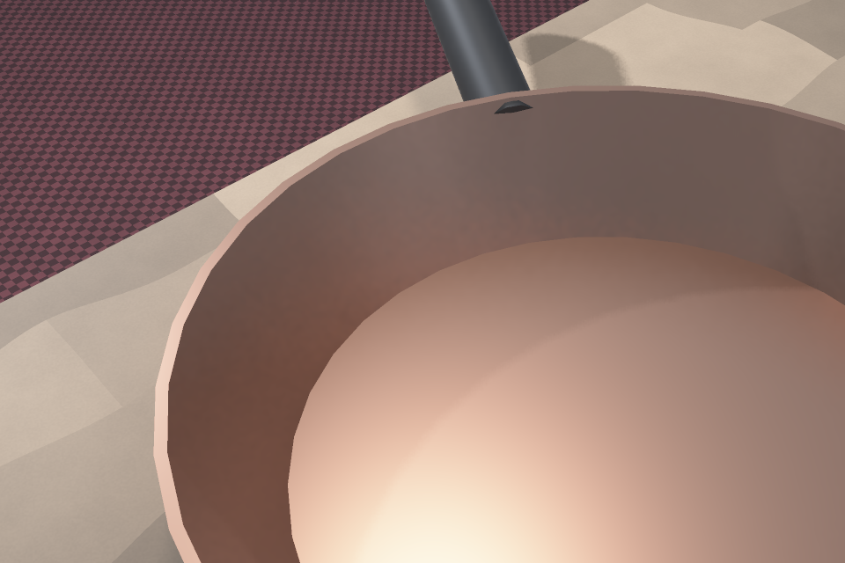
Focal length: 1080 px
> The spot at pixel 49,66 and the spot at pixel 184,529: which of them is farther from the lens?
The spot at pixel 49,66.
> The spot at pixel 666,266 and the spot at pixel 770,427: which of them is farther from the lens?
The spot at pixel 666,266.
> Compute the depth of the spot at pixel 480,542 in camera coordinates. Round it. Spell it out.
Twenty-seven centimetres.
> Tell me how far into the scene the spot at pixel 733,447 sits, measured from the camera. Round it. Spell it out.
Twenty-nine centimetres.
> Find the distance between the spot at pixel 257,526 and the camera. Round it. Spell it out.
Twenty-six centimetres.
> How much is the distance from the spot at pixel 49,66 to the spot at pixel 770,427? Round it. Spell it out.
One hundred sixty-seven centimetres.
